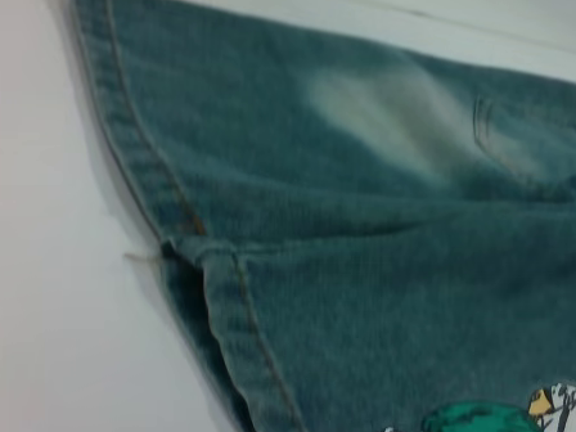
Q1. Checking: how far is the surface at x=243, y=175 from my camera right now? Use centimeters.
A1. 31.4 centimeters

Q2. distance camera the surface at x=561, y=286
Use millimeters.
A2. 362 millimeters

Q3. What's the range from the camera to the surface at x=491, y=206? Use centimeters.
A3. 34.8 centimeters

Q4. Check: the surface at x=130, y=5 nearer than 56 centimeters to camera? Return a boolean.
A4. True

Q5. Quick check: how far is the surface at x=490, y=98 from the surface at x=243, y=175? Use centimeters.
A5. 26.3 centimeters

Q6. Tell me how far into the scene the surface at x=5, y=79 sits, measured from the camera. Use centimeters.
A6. 30.7 centimeters

